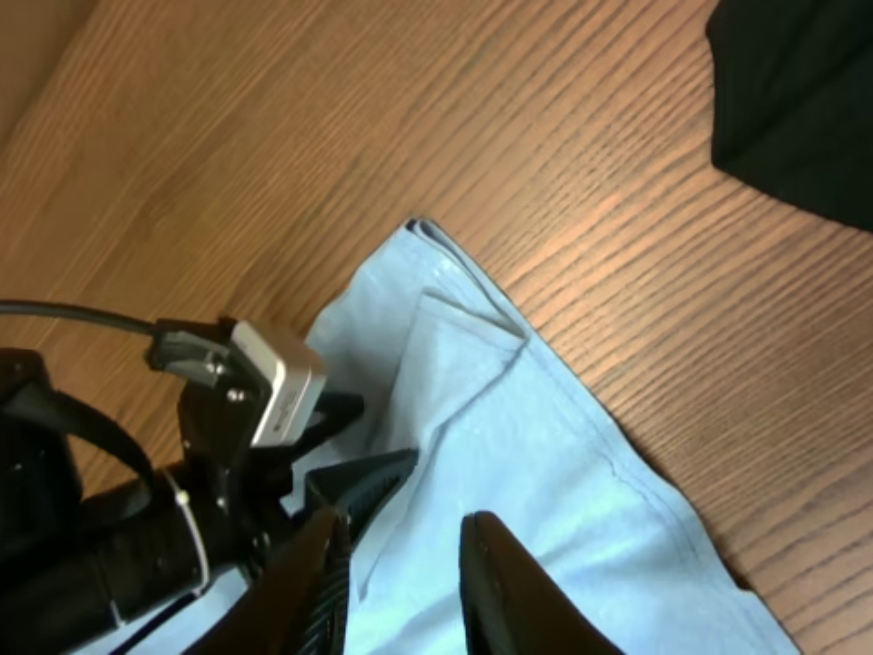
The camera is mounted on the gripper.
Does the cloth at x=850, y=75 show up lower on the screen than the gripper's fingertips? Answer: no
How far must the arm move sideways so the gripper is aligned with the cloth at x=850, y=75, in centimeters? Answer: 19.2 cm to the right
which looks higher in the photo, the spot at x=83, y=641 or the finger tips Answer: the finger tips
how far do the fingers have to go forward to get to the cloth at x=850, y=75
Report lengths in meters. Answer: 0.204 m
